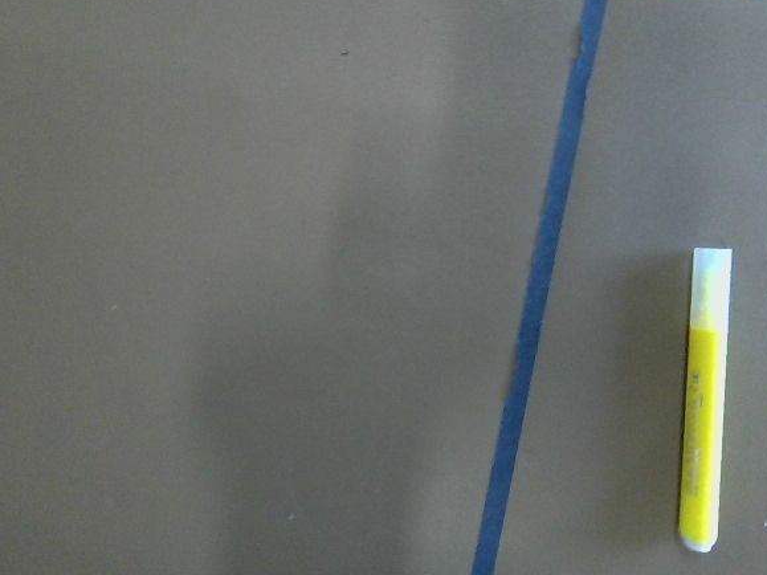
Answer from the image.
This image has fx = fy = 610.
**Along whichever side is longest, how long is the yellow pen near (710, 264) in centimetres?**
13.2 cm

